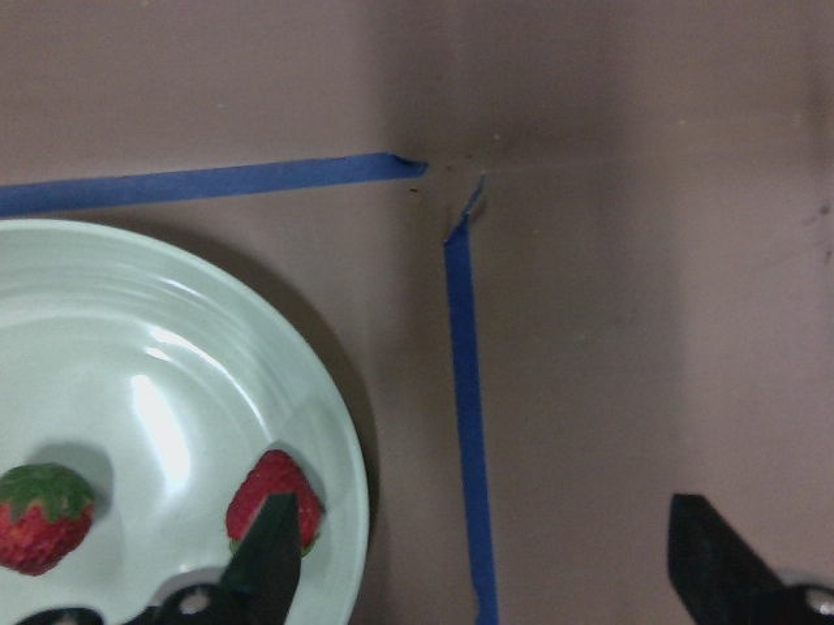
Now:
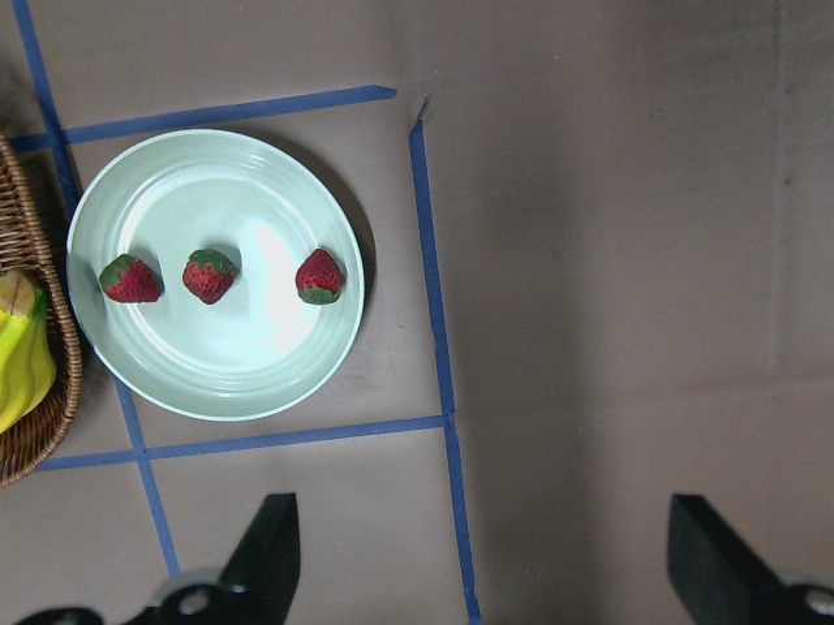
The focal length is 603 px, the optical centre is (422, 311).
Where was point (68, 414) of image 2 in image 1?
out of view
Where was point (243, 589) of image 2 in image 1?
on the gripper
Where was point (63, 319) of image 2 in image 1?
out of view
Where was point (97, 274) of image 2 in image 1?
out of view
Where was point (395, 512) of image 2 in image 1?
out of view
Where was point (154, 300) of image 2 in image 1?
out of view
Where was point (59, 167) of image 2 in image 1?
out of view
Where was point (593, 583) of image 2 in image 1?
out of view
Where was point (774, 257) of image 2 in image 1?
out of view
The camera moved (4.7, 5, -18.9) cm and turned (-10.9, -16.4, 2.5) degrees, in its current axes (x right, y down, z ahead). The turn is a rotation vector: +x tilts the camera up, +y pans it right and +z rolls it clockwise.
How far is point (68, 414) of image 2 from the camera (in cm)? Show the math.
In image 1: out of view, so can't triangulate
Estimated depth: about 40.3 cm
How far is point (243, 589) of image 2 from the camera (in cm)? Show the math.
In image 1: it moves with the camera, so can't triangulate
Estimated depth: about 11.2 cm
